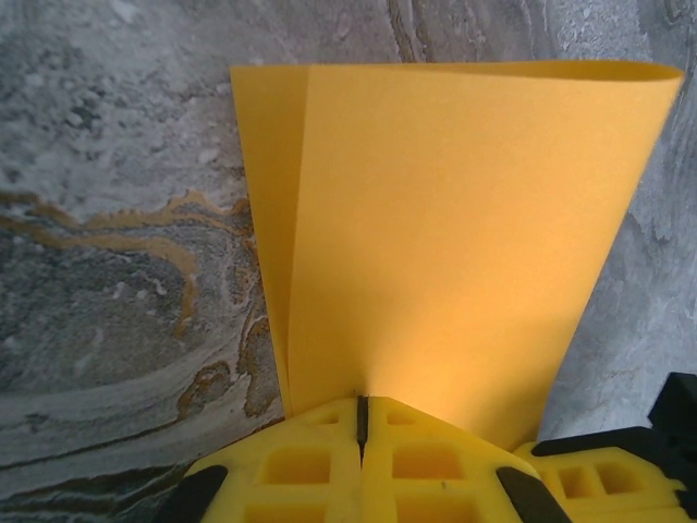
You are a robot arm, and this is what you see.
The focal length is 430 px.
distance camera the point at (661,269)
23.1 cm

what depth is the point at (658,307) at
24.7 cm

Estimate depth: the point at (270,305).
7.3 cm

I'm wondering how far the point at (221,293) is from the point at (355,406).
3.5 cm

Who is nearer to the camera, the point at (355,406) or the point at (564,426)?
The point at (355,406)

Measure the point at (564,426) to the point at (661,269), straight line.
11.1 cm

